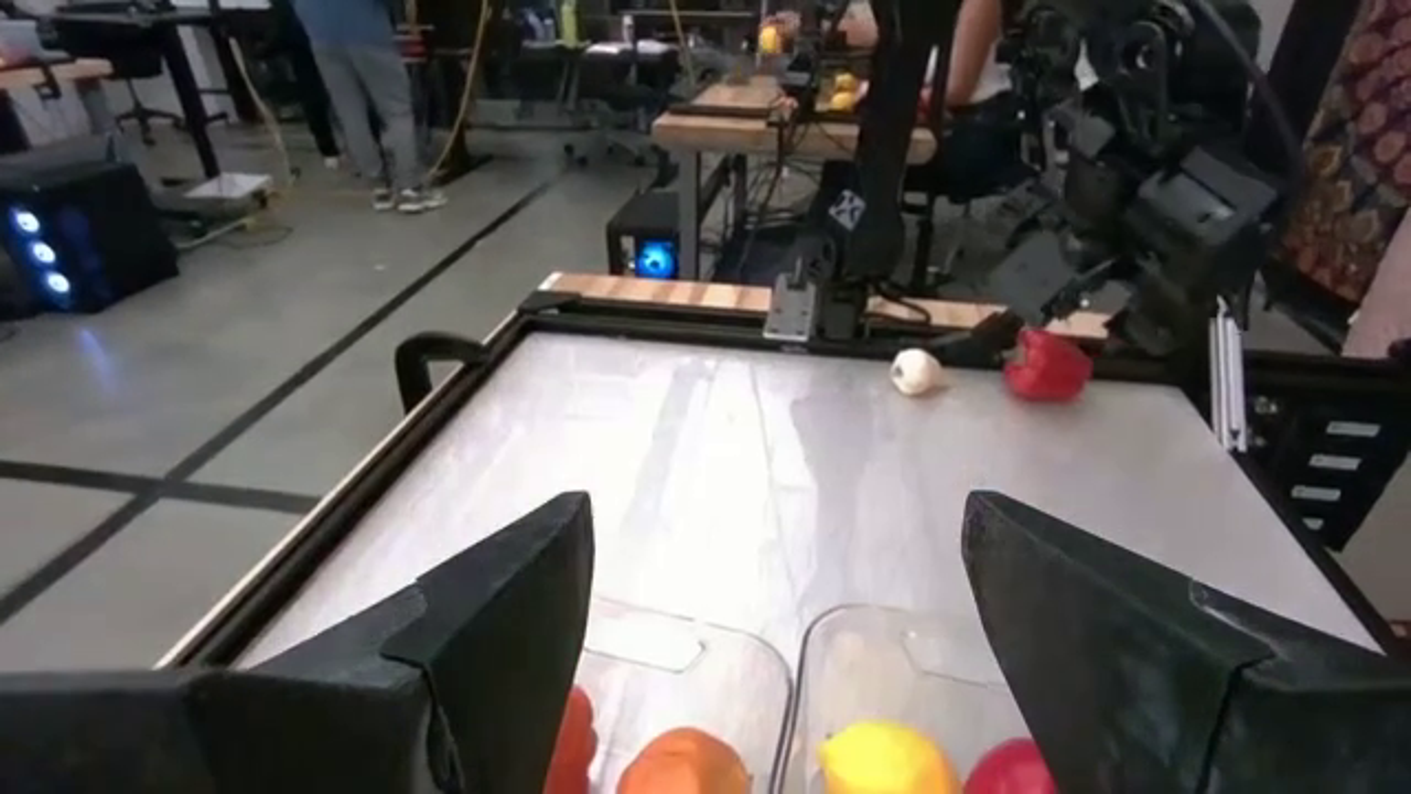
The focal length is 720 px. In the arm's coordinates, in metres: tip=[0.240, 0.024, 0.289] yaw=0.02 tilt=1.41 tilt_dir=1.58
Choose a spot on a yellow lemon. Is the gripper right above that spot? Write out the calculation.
Yellow lemon: at (878, 759)
Spot straight below the gripper: below the image
Error right in the image ≈ 0.078 m
Error up in the image ≈ 0.130 m
Image right, in the arm's axes = (cos(yaw), sin(yaw)) = (cos(0.02), sin(0.02)) = (1.000, 0.020)
Image up, in the arm's axes = (-sin(yaw), cos(yaw)) = (-0.020, 1.000)
Move = error right × image right + error up × image up = 0.078 × (1.000, 0.020) + 0.130 × (-0.020, 1.000) = (0.075, 0.132) m
New position = tip + move = (0.240, 0.024) + (0.075, 0.132) = (0.315, 0.156) m
Length of the move = √(0.075² + 0.132²) = 0.152 m
Lined up (within 0.02 m)? 0.152 ≥ 0.02, so no
